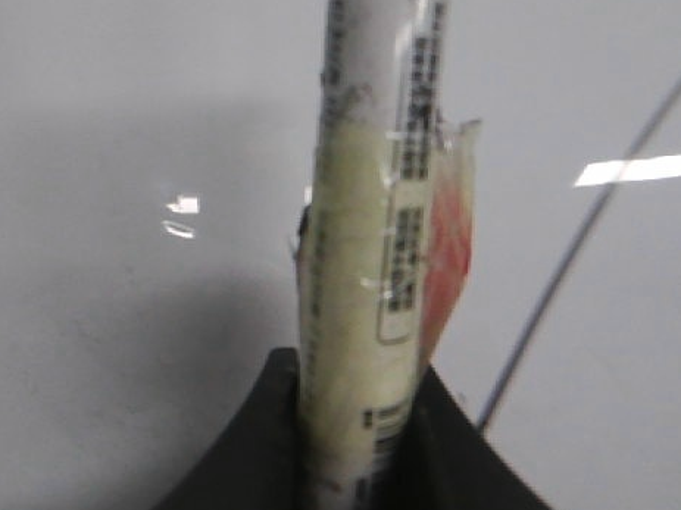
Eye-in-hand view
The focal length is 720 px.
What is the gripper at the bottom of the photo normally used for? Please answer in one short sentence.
It is normally used for grasping and holding objects.

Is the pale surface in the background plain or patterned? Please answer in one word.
Plain

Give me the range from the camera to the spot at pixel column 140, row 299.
Approx. 150 millimeters.

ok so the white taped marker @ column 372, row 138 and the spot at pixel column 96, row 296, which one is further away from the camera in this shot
The spot at pixel column 96, row 296.

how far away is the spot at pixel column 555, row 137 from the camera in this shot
Approx. 170 millimeters.

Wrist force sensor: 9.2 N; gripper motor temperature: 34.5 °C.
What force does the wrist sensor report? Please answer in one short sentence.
The wrist sensor reports a force of 9.2 N.

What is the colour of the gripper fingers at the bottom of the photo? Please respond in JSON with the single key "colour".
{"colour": "black"}

